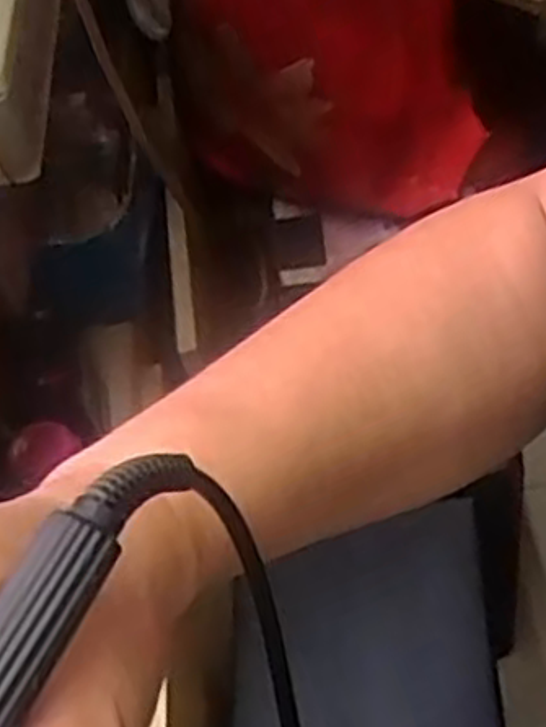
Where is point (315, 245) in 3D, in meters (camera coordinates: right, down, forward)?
(0.042, -0.116, 0.992)

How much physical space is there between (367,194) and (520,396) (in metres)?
0.591

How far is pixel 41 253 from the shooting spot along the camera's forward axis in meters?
0.776

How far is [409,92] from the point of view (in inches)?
35.58

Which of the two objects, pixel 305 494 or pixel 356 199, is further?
pixel 356 199

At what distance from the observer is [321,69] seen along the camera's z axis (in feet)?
2.633

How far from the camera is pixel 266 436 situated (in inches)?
12.05

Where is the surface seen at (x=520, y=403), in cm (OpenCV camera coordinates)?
(9.4, 1.5, 38.3)

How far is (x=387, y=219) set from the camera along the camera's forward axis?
979 mm

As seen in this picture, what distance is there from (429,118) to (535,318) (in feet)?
1.983

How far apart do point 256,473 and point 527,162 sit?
35.02 inches

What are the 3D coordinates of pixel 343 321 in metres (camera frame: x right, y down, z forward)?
(0.025, -0.015, 0.361)

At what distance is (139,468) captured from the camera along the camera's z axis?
0.747 ft

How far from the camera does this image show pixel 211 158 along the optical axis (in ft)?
3.634

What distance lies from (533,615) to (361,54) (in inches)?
27.97

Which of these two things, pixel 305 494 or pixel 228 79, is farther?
pixel 228 79

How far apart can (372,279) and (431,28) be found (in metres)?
0.590

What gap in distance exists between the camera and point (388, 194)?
37.67 inches

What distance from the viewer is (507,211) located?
406mm

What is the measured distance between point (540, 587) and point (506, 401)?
906mm
